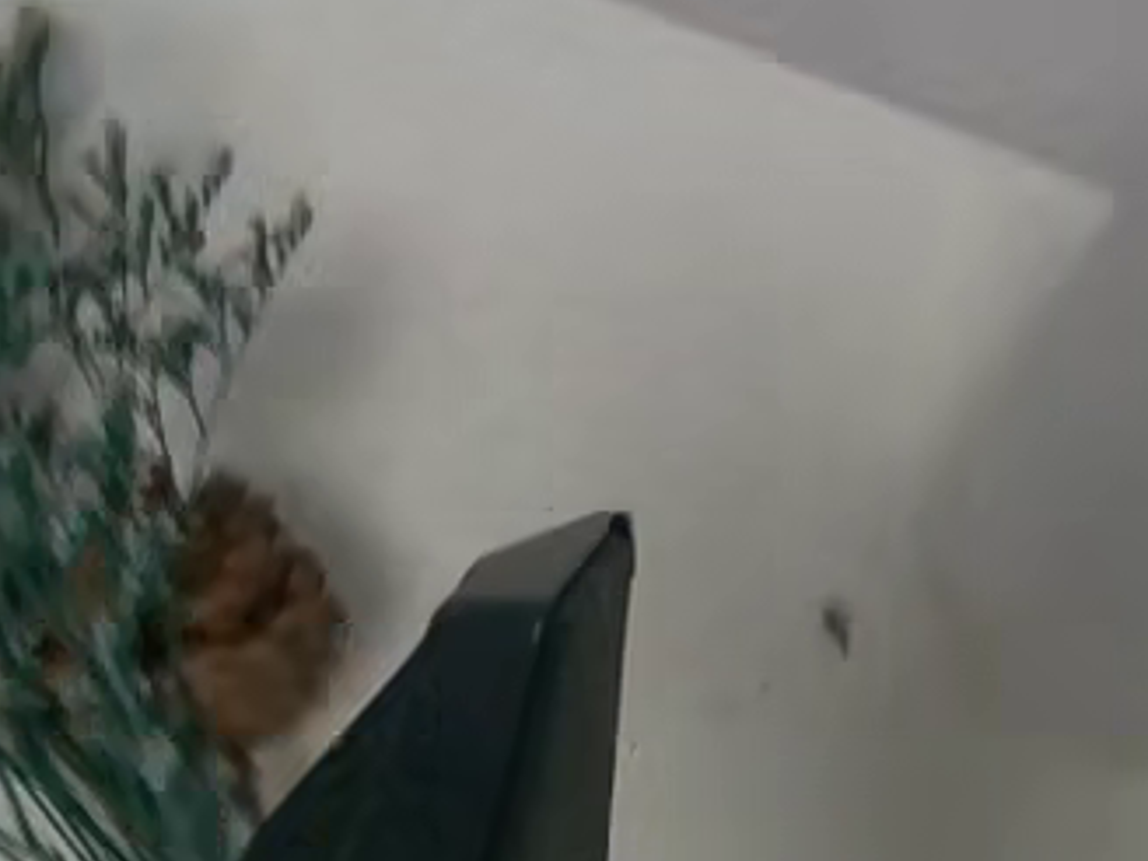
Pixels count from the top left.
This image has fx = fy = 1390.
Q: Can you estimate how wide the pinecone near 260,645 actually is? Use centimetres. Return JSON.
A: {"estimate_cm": 2.1}
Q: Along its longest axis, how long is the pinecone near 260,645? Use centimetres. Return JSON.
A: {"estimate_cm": 3.5}
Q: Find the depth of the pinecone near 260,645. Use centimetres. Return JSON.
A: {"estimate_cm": 19.2}
